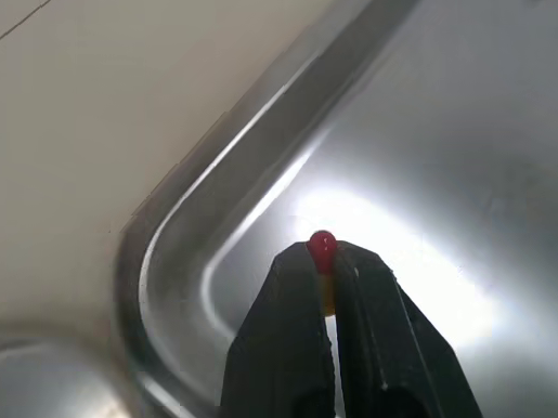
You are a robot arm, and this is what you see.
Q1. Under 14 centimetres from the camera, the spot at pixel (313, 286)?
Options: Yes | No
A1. Yes

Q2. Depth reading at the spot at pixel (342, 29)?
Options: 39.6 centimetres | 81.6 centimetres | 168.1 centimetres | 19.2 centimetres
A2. 19.2 centimetres

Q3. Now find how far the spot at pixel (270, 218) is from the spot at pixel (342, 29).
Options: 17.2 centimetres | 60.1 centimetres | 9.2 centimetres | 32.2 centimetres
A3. 9.2 centimetres

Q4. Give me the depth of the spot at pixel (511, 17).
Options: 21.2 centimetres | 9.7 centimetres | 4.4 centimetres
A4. 21.2 centimetres

